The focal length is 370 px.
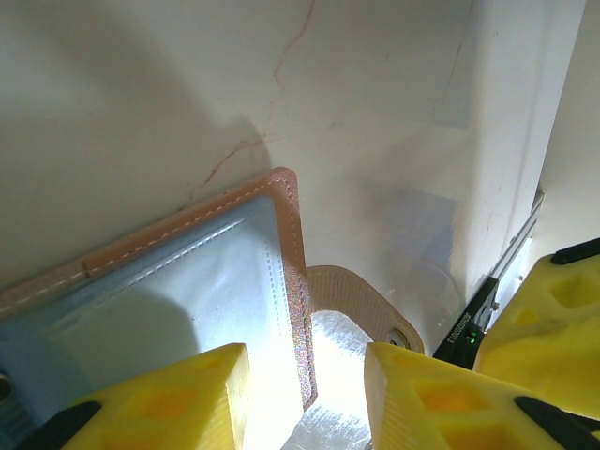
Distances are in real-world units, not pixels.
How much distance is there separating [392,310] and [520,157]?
29.5cm

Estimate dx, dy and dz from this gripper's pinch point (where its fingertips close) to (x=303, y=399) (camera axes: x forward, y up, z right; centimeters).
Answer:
(5.6, -3.7, 0.0)

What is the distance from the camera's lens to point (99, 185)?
70 mm

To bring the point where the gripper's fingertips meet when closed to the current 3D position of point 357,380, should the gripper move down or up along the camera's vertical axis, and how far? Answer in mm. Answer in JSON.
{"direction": "down", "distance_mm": 49}

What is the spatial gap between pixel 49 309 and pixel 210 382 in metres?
0.032

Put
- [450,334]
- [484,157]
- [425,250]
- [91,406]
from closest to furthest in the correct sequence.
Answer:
[91,406] → [425,250] → [484,157] → [450,334]

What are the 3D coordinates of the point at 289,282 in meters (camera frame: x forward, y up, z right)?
(0.115, -0.018, -0.004)

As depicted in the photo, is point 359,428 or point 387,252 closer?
point 387,252

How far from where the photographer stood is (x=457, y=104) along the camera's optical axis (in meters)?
0.190

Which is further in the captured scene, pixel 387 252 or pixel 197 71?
pixel 387 252

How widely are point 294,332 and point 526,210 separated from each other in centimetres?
42.9

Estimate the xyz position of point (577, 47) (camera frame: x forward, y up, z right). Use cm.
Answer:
(42.5, 20.6, 32.3)

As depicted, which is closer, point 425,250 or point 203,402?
point 203,402

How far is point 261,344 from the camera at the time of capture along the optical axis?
113 mm

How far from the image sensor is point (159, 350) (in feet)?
0.280

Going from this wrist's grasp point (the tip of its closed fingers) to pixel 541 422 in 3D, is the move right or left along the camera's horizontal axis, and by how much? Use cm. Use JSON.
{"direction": "right", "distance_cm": 3.6}

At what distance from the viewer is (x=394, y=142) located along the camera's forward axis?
0.498 feet

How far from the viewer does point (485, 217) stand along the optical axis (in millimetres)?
304

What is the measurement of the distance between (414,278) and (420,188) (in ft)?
0.198

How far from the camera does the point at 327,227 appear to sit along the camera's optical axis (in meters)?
0.133

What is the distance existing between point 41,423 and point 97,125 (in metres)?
0.058

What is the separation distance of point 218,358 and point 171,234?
2.9cm

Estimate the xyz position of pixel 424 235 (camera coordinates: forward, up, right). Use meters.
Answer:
(0.209, -0.006, 0.070)

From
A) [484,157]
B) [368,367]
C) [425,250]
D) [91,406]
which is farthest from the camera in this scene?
[484,157]

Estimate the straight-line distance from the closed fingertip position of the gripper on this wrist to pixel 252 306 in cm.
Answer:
2.2

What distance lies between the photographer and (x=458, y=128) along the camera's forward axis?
0.203 metres

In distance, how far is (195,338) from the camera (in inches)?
3.63
